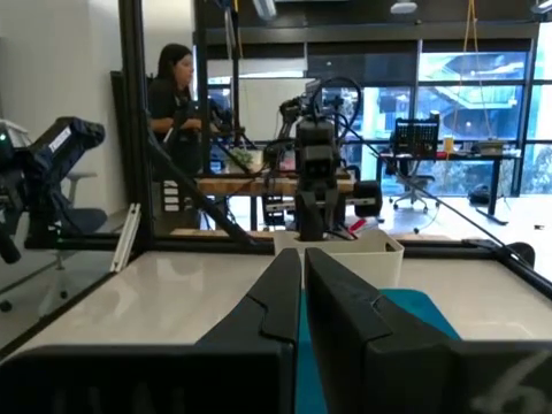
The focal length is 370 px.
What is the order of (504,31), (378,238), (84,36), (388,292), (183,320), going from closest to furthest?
1. (388,292)
2. (183,320)
3. (378,238)
4. (84,36)
5. (504,31)

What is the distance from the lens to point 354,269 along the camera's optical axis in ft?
1.786

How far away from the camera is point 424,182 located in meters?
4.271

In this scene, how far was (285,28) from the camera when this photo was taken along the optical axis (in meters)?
4.070

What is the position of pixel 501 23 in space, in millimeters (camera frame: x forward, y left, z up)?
(4001, -2457, 1994)

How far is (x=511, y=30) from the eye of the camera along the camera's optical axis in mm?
4010

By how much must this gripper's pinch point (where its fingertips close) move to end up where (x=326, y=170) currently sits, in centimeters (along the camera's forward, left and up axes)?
(47.4, -6.8, 7.4)

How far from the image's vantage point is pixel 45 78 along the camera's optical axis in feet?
11.711

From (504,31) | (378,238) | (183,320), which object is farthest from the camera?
(504,31)

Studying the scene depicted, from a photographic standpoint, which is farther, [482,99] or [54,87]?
[482,99]

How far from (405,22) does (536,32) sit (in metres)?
1.421

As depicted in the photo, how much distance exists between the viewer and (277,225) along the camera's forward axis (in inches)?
24.52

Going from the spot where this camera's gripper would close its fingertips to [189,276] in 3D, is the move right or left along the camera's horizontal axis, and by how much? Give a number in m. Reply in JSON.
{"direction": "left", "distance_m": 0.167}

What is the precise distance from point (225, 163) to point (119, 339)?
174.0 centimetres

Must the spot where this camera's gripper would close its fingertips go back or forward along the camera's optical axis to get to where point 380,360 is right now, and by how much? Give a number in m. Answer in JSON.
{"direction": "back", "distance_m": 0.054}

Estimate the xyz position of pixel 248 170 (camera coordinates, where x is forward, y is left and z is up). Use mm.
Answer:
(1969, 143, 192)

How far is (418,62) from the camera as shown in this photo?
4.112m

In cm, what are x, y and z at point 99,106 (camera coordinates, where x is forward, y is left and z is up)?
(358.4, 171.8, 97.9)

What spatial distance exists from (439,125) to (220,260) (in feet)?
12.091

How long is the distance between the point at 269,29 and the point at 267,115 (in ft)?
3.153

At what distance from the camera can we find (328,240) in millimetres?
665

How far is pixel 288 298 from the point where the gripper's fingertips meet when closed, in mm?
37

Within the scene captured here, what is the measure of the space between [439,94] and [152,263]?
13.975ft

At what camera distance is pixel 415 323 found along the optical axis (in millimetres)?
64

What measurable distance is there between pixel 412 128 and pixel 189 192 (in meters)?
3.554

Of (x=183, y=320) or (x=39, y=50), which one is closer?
(x=183, y=320)

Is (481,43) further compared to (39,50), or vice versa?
(481,43)
